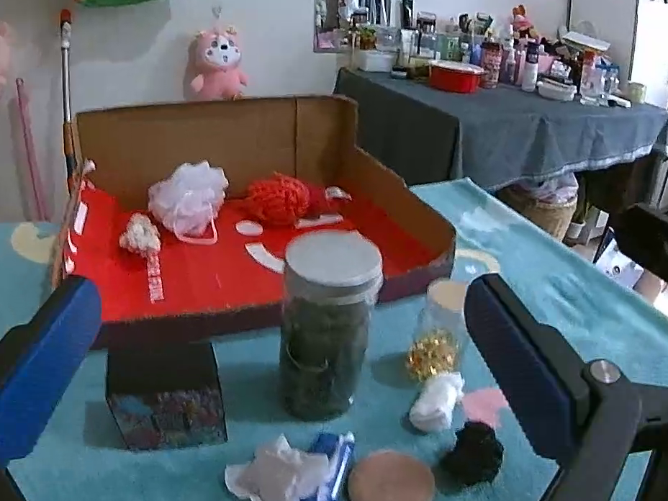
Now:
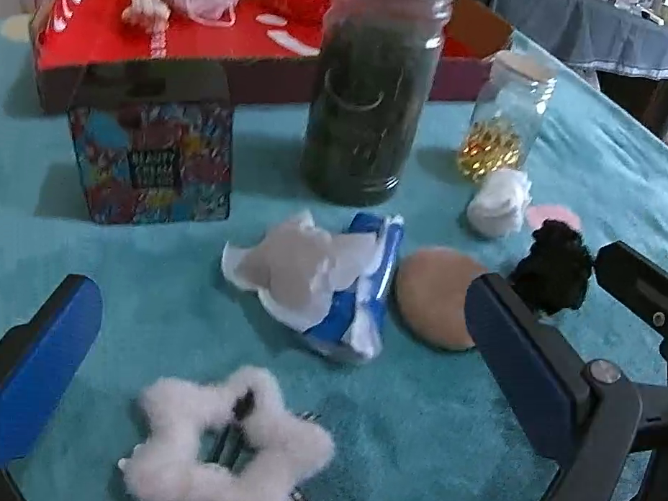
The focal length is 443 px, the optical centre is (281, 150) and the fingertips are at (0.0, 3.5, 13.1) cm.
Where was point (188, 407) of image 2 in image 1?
out of view
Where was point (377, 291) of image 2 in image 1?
[332, 492]
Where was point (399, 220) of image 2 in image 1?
[350, 437]
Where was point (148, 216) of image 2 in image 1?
[169, 445]
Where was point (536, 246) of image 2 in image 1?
[458, 443]
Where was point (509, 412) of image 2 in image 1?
out of view
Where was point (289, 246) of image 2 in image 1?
[270, 466]
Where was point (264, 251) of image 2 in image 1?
[253, 470]
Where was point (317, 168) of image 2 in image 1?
[288, 396]
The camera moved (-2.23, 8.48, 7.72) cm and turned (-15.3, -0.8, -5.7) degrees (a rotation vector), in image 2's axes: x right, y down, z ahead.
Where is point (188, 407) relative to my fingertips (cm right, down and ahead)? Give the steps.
Match in image 1: out of view, so can't triangulate
Depth ≈ 11.8 cm
Right of the camera ≈ -2.9 cm
Down from the camera ≈ 7.9 cm
From the fingertips = (right, down, depth) - fingertips = (-2.9, 7.9, 11.8) - (0.0, 3.5, 13.1) = (-2.9, 4.4, -1.3) cm
Would closing now pinch that exact spot? no
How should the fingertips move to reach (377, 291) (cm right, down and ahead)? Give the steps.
Match in image 1: (332, 492)
Lens distortion: large, but it has little effect on this depth
With the camera's turn undone = (332, 492) rotated by (15.3, 0.8, 5.7) degrees = (306, 336)
Disparity in x = 306 - 377 = -71 px
Pixels from centre = 306 - 281 = 25 px
Depth = (focal length * move right - pixels from centre * move ahead) / disparity = (443 * (-2.23) - 25 * 7.72) / (-71) = (-987.89 - 193) / (-71) = -1180.89 / (-71) = 16.6 cm
Right of the camera ≈ 3.8 cm
Down from the camera ≈ 5.5 cm
From the fingertips = (right, down, depth) - fingertips = (3.8, 5.5, 16.6) - (0.0, 3.5, 13.1) = (3.8, 2.0, 3.5) cm
Would closing now pinch that exact spot? no
